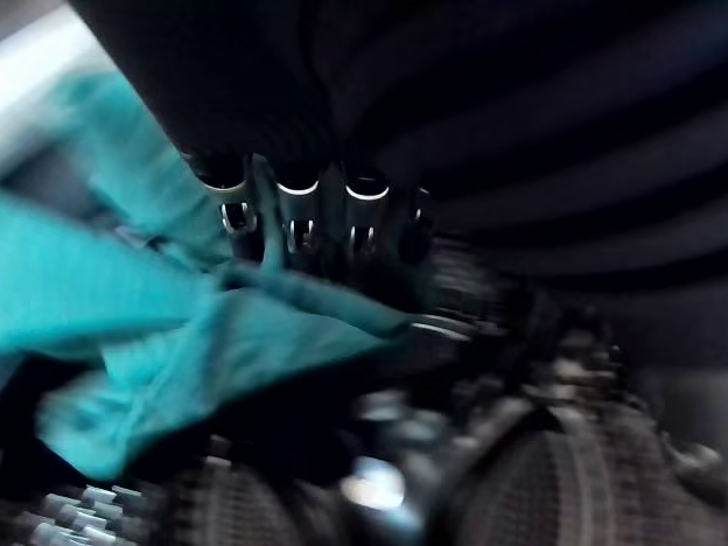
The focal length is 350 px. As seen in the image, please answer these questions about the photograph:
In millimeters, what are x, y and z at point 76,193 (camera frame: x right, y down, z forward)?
(-82, -23, 105)

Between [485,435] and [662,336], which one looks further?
[662,336]

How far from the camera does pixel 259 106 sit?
56 mm

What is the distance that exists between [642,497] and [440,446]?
0.126ft

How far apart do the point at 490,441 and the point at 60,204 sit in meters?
0.127

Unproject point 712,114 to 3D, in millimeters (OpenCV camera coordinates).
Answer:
(60, -27, 59)

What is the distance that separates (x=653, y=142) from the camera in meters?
0.062

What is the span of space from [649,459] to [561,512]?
2.4cm

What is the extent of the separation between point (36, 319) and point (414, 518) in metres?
0.090

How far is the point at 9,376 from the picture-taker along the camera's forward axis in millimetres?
83

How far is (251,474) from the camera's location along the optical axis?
0.066m

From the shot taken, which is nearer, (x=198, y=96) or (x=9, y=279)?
(x=198, y=96)

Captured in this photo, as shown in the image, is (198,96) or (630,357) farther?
(630,357)

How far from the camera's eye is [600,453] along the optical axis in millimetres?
65

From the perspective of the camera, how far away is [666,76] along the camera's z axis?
0.178 ft

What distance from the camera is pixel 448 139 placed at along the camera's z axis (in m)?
0.062

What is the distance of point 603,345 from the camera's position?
0.262 feet

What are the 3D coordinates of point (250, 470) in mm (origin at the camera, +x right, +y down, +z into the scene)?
(-21, 37, 67)

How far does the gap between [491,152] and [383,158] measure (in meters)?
0.019

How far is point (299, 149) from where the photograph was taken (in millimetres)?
64

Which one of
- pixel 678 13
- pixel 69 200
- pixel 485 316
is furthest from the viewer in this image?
pixel 69 200

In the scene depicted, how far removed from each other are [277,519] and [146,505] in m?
0.028

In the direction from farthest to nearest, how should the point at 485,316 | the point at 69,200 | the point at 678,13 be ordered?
the point at 69,200 > the point at 485,316 > the point at 678,13
